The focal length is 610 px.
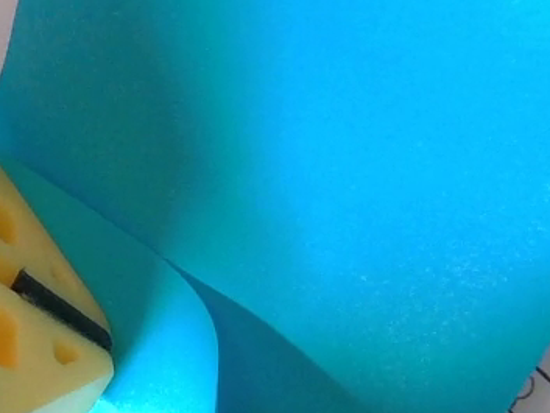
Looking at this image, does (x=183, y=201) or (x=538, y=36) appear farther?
(x=183, y=201)

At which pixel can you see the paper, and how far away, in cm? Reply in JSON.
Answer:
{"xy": [377, 75], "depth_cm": 7.9}

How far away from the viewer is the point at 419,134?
0.08 meters

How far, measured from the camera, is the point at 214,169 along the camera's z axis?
0.294 ft

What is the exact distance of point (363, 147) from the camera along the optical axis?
0.08 metres

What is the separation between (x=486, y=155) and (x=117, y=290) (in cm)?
5.9

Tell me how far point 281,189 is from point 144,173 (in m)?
0.02

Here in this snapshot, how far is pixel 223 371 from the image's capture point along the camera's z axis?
0.09 metres

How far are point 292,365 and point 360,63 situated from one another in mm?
42

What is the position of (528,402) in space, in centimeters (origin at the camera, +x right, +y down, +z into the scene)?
(3.0, 2.3, 7.4)

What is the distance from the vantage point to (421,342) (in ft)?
0.26

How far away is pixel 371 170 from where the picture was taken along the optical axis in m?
0.08

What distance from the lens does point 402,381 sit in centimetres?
8.0

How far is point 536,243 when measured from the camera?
0.07 meters

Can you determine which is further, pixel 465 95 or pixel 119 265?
pixel 119 265

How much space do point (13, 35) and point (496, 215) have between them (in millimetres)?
86

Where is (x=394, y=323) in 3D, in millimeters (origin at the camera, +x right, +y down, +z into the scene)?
(15, 15, 80)
